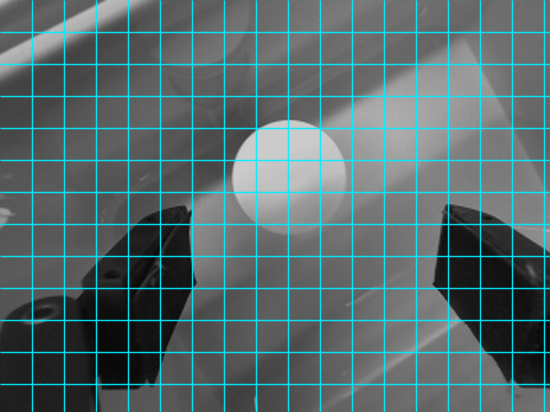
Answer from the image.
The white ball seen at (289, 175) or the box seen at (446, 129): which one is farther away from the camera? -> the box
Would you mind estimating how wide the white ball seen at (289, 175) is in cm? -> 4.0 cm
